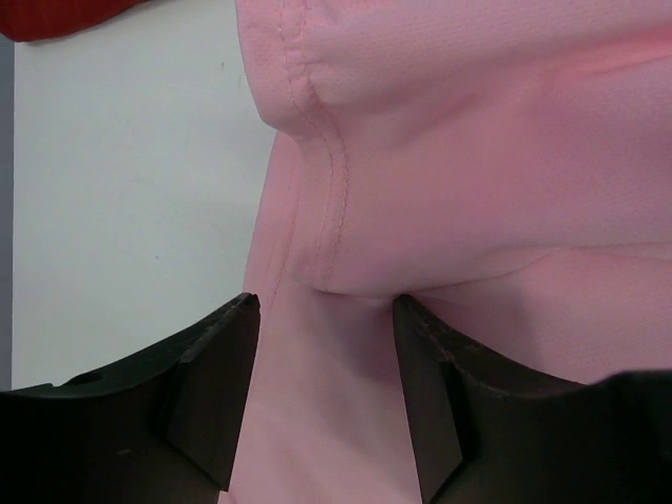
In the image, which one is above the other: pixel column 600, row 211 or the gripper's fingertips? In the image, pixel column 600, row 211 is above the gripper's fingertips.
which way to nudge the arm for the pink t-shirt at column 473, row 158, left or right Easy: right.
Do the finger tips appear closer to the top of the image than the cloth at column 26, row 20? No.
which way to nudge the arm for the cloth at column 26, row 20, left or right Easy: left.
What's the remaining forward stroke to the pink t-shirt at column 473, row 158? Roughly 16 mm.
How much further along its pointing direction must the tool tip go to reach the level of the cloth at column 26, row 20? About 169 mm along the axis.
